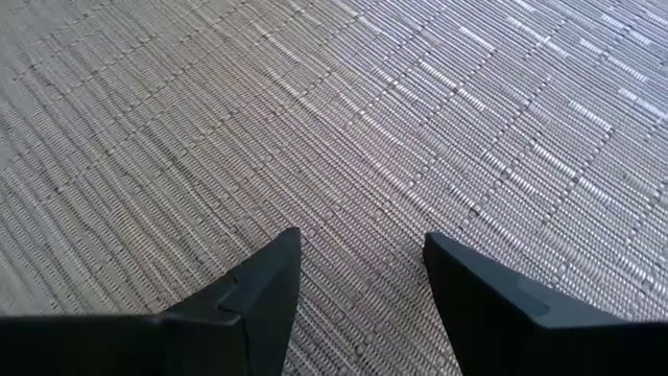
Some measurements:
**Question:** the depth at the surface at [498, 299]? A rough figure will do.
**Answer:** 7 cm

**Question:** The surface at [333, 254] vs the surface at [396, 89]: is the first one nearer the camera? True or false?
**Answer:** true

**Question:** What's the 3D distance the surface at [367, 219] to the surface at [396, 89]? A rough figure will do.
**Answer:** 6 cm

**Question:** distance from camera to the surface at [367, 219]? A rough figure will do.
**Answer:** 12 cm

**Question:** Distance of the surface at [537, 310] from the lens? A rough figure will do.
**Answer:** 6 cm

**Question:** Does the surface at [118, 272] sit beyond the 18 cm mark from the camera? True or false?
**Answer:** false

